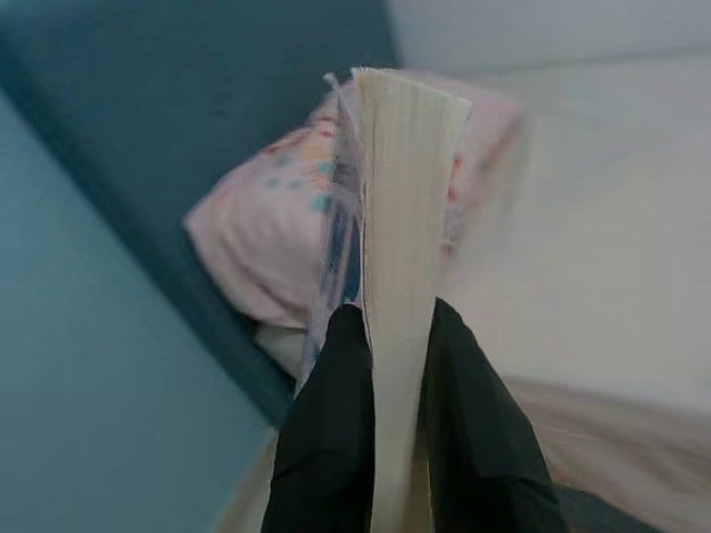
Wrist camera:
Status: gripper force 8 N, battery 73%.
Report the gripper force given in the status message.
The gripper force is 8 N.

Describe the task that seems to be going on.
The gripper is holding a book over a bed, seemingly to move it.

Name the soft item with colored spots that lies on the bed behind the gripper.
a pillow

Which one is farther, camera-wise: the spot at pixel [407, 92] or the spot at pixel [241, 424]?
spot at pixel [241, 424]

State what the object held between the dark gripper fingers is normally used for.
reading

